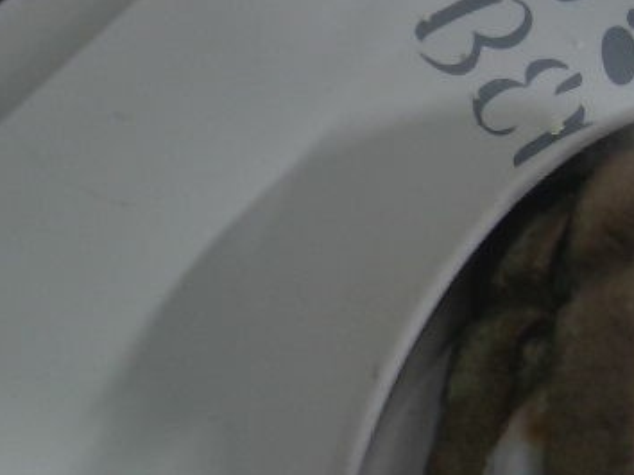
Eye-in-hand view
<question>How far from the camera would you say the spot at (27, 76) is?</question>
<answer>0.151 metres</answer>
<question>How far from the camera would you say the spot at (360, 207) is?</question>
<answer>0.186 metres</answer>
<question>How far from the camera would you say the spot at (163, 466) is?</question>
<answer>0.171 metres</answer>
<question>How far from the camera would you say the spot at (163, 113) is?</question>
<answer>0.164 metres</answer>
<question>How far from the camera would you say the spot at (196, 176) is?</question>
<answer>0.169 metres</answer>
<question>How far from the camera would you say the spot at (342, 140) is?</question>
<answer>0.183 metres</answer>
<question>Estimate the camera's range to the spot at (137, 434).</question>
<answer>0.168 metres</answer>
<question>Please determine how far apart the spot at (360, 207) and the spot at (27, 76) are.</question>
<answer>0.076 metres</answer>
